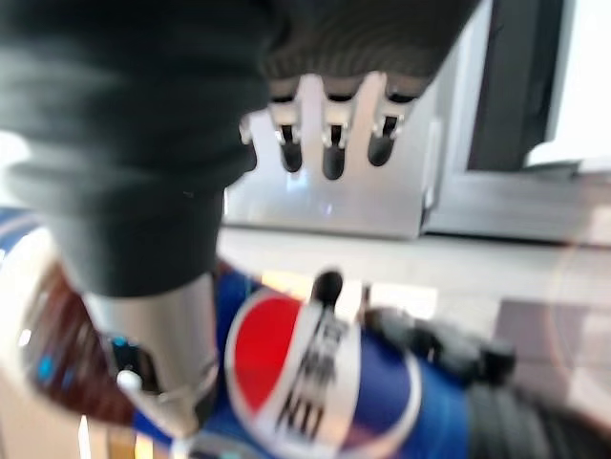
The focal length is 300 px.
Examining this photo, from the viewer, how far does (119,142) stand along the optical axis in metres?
0.048

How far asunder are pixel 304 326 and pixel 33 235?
96 mm

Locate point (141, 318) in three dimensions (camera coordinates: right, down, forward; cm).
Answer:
(-3.4, 1.7, 6.8)

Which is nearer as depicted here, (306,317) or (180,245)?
(180,245)

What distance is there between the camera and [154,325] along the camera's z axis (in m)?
0.070

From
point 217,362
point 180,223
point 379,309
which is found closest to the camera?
point 180,223

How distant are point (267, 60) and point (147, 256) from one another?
4.8cm

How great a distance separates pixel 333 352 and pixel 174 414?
0.167 ft

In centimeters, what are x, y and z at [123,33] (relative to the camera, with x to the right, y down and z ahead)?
(-2.3, -2.9, 4.2)

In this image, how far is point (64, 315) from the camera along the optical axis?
0.095 m

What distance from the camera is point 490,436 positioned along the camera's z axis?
0.325ft

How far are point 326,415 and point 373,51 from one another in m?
0.101

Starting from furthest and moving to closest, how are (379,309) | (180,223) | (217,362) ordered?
(379,309), (217,362), (180,223)

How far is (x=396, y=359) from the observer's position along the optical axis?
0.357 feet

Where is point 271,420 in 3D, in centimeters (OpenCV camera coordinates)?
(-0.6, 5.4, 9.3)

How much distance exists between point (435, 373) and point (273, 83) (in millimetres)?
112

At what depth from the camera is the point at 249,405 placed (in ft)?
0.306

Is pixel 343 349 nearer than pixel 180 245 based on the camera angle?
No

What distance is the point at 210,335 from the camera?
0.084 m

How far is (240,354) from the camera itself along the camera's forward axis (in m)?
0.096

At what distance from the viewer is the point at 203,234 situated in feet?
0.224

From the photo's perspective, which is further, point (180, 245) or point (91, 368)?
point (91, 368)
